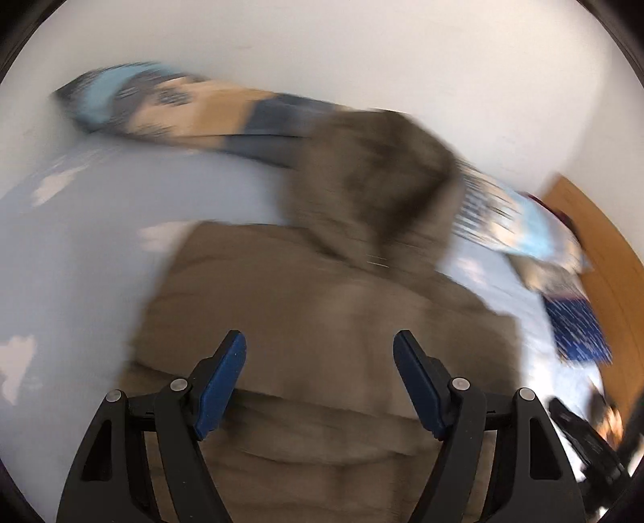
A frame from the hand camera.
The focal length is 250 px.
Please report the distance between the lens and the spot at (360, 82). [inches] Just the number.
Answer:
29.2
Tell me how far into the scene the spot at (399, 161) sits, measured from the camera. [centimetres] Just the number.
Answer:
37.3
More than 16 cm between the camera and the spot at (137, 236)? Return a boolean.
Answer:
True
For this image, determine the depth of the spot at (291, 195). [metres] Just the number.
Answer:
0.361
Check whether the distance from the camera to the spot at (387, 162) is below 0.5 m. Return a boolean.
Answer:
True
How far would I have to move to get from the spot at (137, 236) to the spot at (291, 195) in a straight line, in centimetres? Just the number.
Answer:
24.3
